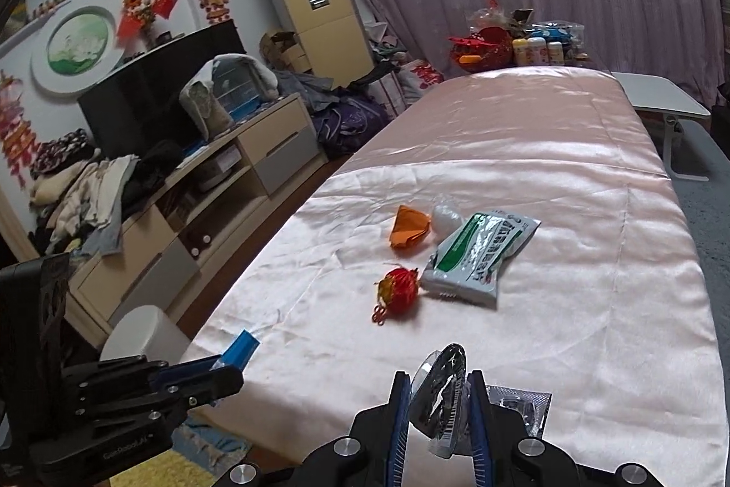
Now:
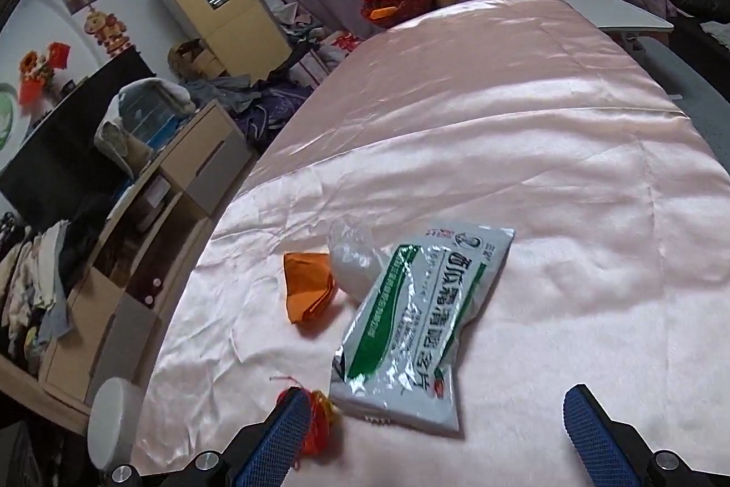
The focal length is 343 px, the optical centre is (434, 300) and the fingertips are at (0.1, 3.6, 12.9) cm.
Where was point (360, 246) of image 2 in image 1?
[453, 208]
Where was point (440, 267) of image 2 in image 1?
[497, 227]
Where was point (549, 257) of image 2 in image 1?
[558, 236]
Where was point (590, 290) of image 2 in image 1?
[577, 254]
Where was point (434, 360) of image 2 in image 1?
[488, 266]
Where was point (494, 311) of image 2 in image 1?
[522, 256]
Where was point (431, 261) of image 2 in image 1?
[492, 223]
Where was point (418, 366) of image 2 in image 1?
[478, 269]
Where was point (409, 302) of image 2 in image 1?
[478, 240]
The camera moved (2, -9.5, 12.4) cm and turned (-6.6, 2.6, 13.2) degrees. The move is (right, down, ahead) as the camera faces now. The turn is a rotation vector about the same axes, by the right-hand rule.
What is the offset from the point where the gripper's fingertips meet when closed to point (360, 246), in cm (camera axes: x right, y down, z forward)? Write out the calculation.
In image 1: (453, 208)
Lens distortion: small
Corrected for the turn = (453, 208) rotated by (6.6, -2.6, -13.2) degrees = (411, 164)
Parallax in y = 164 − 246 = -82 px
Pixels from centre = 164 − 300 = -136 px
Depth = (focal length × move down − pixels from centre × move ahead) / parallax = (343 × (-9.5) − (-136) × 12.4) / (-82) = (-3258.5 − (-1686.4)) / (-82) = -1572.1 / (-82) = 19.2 cm
Right of the camera = (x − centre x) × depth / focal length = (360 − 434) × 19.2 / 343 = -4.1 cm
Down from the camera = (y − centre y) × depth / focal length = (246 − 300) × 19.2 / 343 = -3.0 cm
Offset = (right, down, depth) − fingertips = (-4.1, -3.0, 19.2) − (0.1, 3.6, 12.9) = (-4.2, -6.6, 6.3) cm
Between the fingers? no
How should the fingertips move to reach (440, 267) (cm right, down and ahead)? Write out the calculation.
In image 1: (497, 227)
Lens distortion: small
Corrected for the turn = (497, 227) rotated by (6.6, -2.6, -13.2) degrees = (460, 174)
Parallax in y = 174 − 267 = -93 px
Pixels from centre = 174 − 300 = -126 px
Depth = (focal length × move down − pixels from centre × move ahead) / parallax = (343 × (-9.5) − (-126) × 12.4) / (-93) = (-3258.5 − (-1562.4)) / (-93) = -1696.1 / (-93) = 18.2 cm
Right of the camera = (x − centre x) × depth / focal length = (440 − 434) × 18.2 / 343 = 0.3 cm
Down from the camera = (y − centre y) × depth / focal length = (267 − 300) × 18.2 / 343 = -1.8 cm
Offset = (right, down, depth) − fingertips = (0.3, -1.8, 18.2) − (0.1, 3.6, 12.9) = (0.2, -5.4, 5.3) cm
Between the fingers? no
